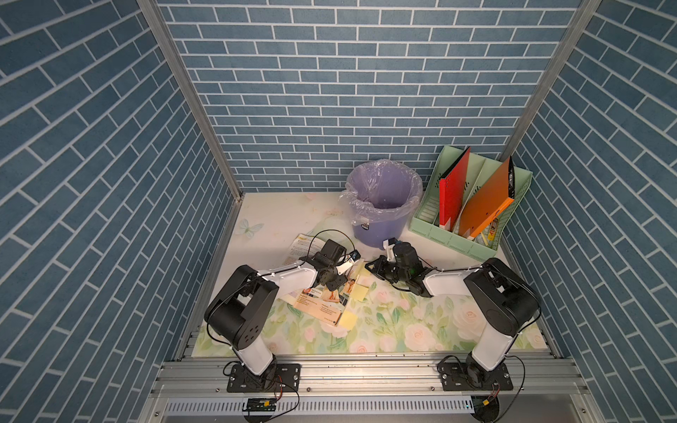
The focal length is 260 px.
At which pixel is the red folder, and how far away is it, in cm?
(453, 184), 90.4 cm
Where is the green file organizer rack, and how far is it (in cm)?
(466, 202), 114.9 cm
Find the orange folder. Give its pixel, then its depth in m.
(497, 191), 0.798 m
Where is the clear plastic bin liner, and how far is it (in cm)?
(377, 189), 102.3 cm
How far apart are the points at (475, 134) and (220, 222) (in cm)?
112.0
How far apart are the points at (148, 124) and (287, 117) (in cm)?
42.5
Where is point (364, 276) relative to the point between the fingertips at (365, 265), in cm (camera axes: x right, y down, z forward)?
-0.4, 4.0, -0.3
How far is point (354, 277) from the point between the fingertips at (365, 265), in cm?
6.0
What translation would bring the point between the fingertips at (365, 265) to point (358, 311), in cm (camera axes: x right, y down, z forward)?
-2.8, 14.5, -5.5
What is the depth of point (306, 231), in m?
1.109
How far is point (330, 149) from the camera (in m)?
1.086
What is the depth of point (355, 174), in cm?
92.5
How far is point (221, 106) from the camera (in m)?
0.939
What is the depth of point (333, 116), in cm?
96.9
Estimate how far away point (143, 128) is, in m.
0.700
